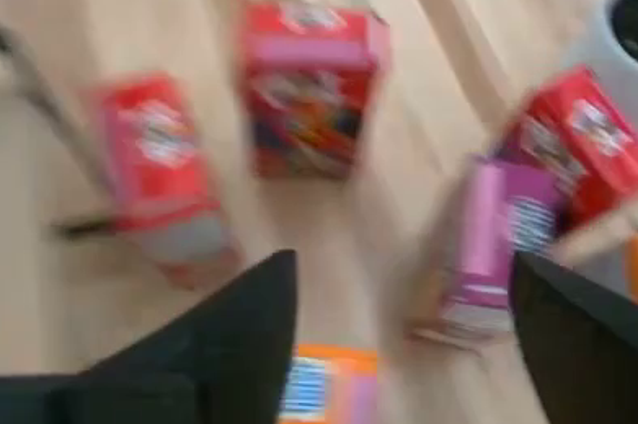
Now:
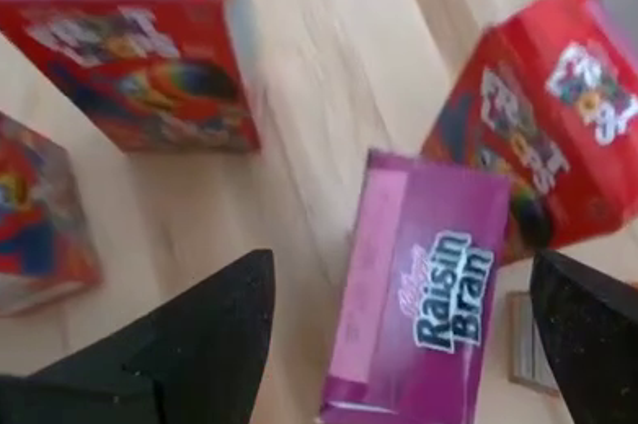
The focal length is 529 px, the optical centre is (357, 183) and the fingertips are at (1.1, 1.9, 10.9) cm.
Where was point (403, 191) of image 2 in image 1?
[500, 178]
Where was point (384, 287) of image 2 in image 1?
[490, 226]
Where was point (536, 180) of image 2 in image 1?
[560, 184]
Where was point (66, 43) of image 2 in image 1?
[273, 92]
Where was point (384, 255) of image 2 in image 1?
[488, 209]
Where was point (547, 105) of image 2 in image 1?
[573, 135]
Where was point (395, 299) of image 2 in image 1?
[498, 232]
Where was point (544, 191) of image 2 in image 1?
[565, 190]
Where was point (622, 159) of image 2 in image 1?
[619, 165]
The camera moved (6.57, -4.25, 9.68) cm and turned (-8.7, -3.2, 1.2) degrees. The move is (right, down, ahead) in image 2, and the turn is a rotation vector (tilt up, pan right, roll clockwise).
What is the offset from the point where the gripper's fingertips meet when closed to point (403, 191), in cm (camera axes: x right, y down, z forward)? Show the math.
Same point in image 1: (500, 178)
Lens distortion: small
Without the rotation = (500, 178) rotated by (8.7, 3.2, -1.2) degrees = (533, 93)
Disparity in x = 533 - 403 = 130 px
Pixels from centre = 533 - 357 = 176 px
Depth = (focal length * move right - pixels from centre * move ahead) / disparity = (529 * 6.57 - 176 * 9.68) / 130 = (3475.53 - 1703.68) / 130 = 1771.85 / 130 = 13.6 cm
Right of the camera = (x - centre x) * depth / focal length = (403 - 357) * 13.6 / 529 = 1.2 cm
Down from the camera = (y - centre y) * depth / focal length = (191 - 183) * 13.6 / 529 = 0.2 cm
Offset = (right, down, depth) - fingertips = (1.2, 0.2, 13.6) - (1.1, 1.9, 10.9) = (0.1, -1.7, 2.7) cm
Between the fingers? no
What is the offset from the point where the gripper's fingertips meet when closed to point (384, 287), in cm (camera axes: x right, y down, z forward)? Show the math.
Same point in image 1: (490, 226)
Lens distortion: small
Without the rotation = (490, 226) rotated by (8.7, 3.2, -1.2) degrees = (522, 142)
Disparity in y = 142 - 287 = -145 px
Pixels from centre = 142 - 183 = -41 px
Depth = (focal length * move down - pixels from centre * move ahead) / disparity = (529 * (-4.25) - (-41) * 9.68) / (-145) = (-2248.25 - (-396.88)) / (-145) = -1851.37 / (-145) = 12.8 cm
Right of the camera = (x - centre x) * depth / focal length = (384 - 357) * 12.8 / 529 = 0.7 cm
Down from the camera = (y - centre y) * depth / focal length = (287 - 183) * 12.8 / 529 = 2.5 cm
Offset = (right, down, depth) - fingertips = (0.7, 2.5, 12.8) - (1.1, 1.9, 10.9) = (-0.4, 0.6, 1.9) cm
Between the fingers? no
